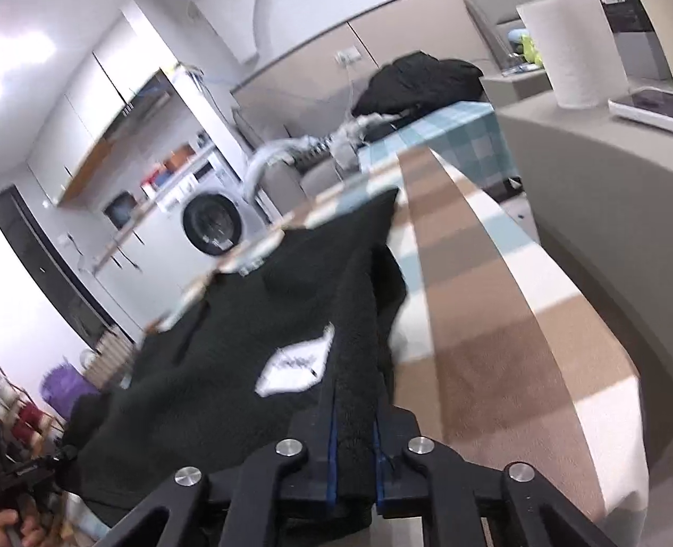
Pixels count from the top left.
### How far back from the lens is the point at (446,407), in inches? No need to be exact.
6 inches

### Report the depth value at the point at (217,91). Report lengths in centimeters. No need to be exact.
221 centimeters

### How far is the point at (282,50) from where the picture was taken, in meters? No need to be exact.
2.40 meters

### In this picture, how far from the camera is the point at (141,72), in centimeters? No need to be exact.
190 centimeters

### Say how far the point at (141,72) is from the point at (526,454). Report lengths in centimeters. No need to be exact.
297 centimeters

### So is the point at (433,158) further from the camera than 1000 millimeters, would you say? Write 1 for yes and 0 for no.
0

